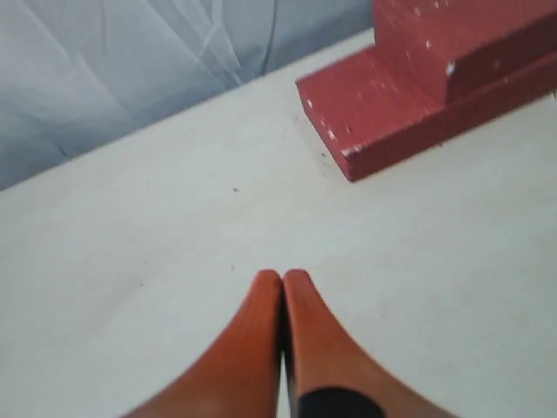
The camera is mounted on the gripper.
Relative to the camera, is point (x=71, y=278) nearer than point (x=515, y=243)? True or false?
false

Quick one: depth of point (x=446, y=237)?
360 millimetres

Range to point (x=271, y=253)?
395 millimetres

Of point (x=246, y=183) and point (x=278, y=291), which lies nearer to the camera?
point (x=278, y=291)

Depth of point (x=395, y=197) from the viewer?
394 millimetres

